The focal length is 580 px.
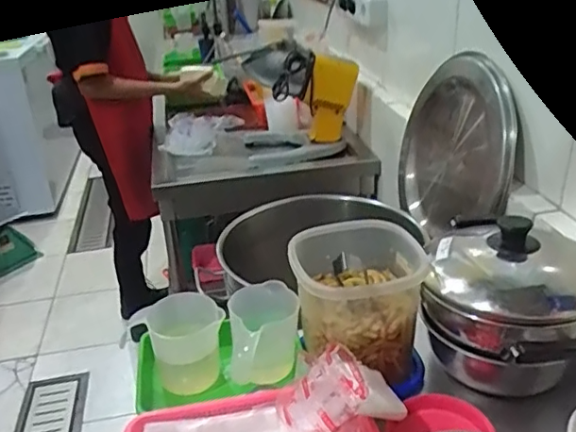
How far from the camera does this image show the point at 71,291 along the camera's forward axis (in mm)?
2429

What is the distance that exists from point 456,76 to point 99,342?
1606 millimetres

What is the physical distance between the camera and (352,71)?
4.797 feet

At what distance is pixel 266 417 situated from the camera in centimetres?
70.6

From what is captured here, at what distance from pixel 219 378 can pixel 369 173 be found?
2.565 ft

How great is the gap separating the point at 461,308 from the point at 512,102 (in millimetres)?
385

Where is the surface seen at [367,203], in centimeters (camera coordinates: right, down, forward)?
(16.1, -2.6, 116.1)

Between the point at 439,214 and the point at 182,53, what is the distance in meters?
1.289

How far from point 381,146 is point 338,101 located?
0.172 m

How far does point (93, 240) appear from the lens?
268.2cm

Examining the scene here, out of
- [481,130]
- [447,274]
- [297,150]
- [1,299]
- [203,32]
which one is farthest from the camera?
[1,299]

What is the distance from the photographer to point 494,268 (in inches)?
30.53

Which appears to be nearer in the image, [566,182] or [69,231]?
[566,182]

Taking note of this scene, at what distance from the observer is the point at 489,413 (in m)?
0.767

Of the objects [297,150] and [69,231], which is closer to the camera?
[297,150]

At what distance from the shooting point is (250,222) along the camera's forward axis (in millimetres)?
1263

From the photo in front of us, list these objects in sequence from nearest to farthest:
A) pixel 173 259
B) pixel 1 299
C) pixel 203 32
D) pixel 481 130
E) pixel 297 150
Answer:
pixel 481 130 → pixel 297 150 → pixel 173 259 → pixel 203 32 → pixel 1 299

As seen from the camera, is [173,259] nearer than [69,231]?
Yes

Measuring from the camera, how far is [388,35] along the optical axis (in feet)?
4.303

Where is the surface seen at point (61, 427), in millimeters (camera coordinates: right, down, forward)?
(-711, 666, 1813)

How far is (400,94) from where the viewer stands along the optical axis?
1.330m

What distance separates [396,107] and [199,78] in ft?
1.635

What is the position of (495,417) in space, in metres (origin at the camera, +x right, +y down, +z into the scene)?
(0.274, 0.266, 0.761)
